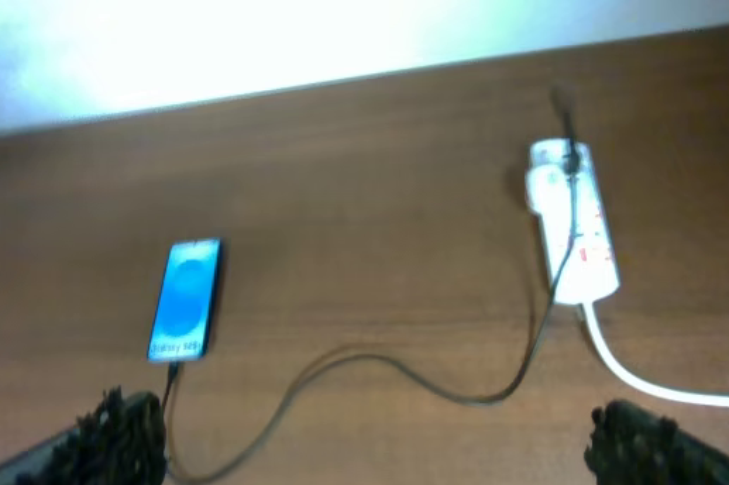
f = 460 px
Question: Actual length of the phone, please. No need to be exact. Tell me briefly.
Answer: 6 inches or so.

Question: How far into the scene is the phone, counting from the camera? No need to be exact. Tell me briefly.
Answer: Roughly 22 inches from the viewpoint.

